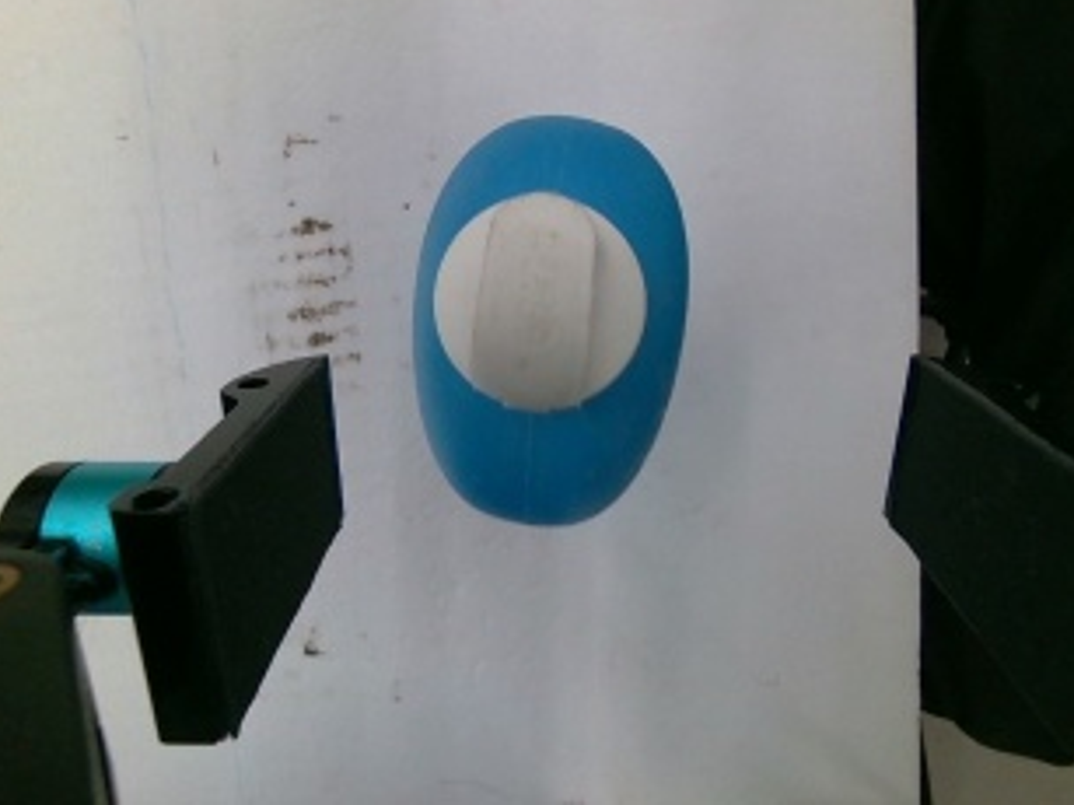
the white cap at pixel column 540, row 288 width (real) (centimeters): 3.2
